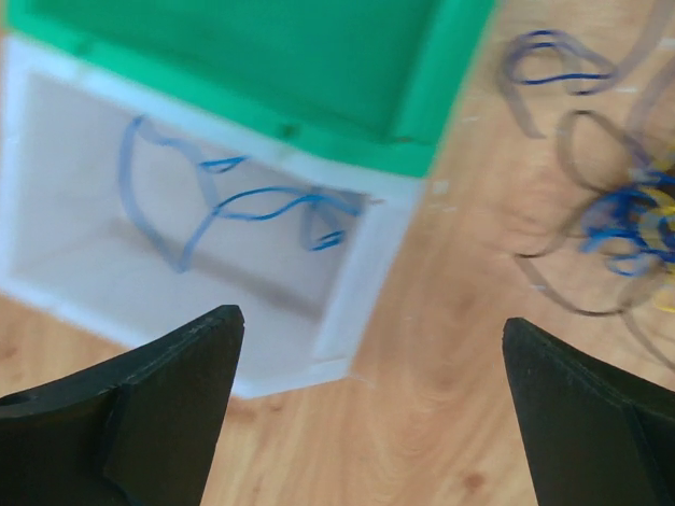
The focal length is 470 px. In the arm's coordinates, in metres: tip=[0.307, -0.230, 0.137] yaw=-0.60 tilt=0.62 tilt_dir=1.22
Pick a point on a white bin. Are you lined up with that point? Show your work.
White bin: at (361, 280)
Spot straight below the gripper: (412, 239)
Gap right in the image ≈ -0.021 m
Gap up in the image ≈ -0.013 m
Image right, in the arm's axes = (cos(yaw), sin(yaw)) = (cos(-0.60), sin(-0.60)) = (0.825, -0.565)
Image up, in the arm's axes = (-sin(yaw), cos(yaw)) = (0.565, 0.825)
Move = gap right * image right + gap up * image up = -0.021 * (0.825, -0.565) + (-0.013) * (0.565, 0.825) = (-0.025, 0.001) m
New position = tip + move = (0.307, -0.230) + (-0.025, 0.001) = (0.282, -0.229) m
Distance to move = sqrt((-0.025)^2 + 0.001^2) = 0.025 m
Lined up (within 0.02 m)? 0.025 >= 0.02, so no
